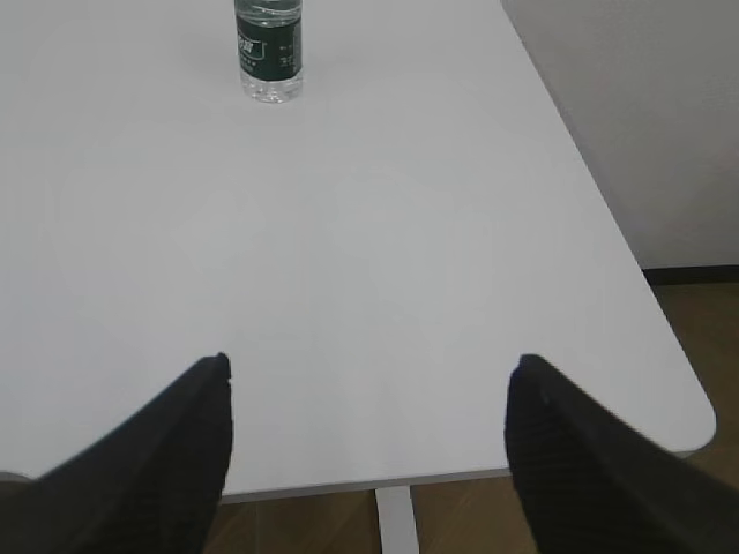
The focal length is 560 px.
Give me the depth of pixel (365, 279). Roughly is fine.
43 cm.
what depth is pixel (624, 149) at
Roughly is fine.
105 cm.
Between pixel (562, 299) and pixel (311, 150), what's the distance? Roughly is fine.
25 cm.
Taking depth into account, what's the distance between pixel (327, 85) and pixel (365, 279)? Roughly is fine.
25 cm.
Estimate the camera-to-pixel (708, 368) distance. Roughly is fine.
142 cm.
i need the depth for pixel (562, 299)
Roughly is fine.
43 cm.
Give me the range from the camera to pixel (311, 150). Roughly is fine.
51 cm.
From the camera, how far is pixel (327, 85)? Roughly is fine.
58 cm.
